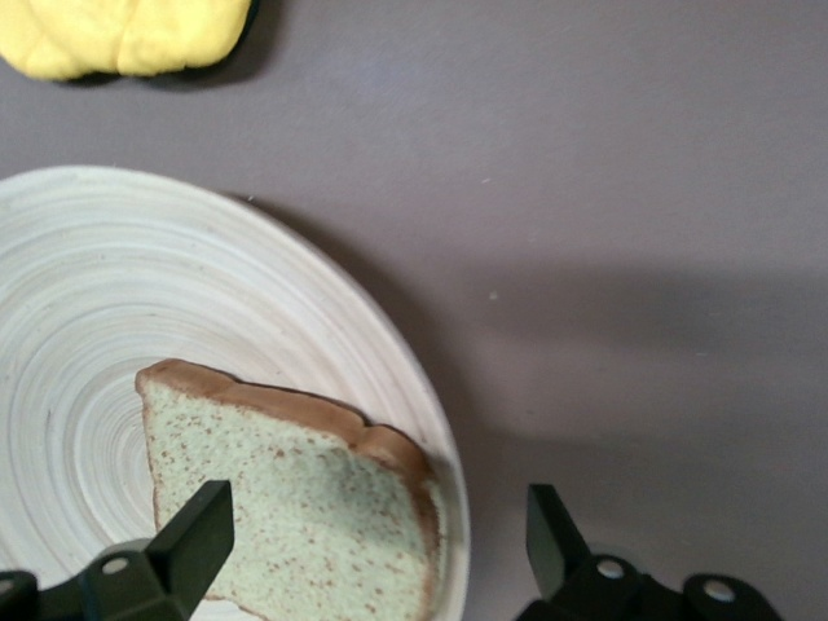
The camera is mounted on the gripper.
Reading the photo as a north-up map, which of the yellow oven mitt seen at (53, 39) or the bread seen at (338, 511) would you reach first when walking in from its southern edge? -> The bread.
Wiping the photo from its left edge toward its right edge, which gets reached sooner, the yellow oven mitt seen at (53, 39) or the bread seen at (338, 511)? -> The yellow oven mitt.
Is the plate seen at (131, 271)'s pixel x-coordinate greater than half the image width? -> No.
An arm moving in from the image's left side grabs the first object it reaches horizontally. Which is it, the yellow oven mitt seen at (53, 39) or the bread seen at (338, 511)? -> The yellow oven mitt.
Gust hitting the plate seen at (131, 271) on its outward-facing side: would it move left or right in the photo? -> Right.
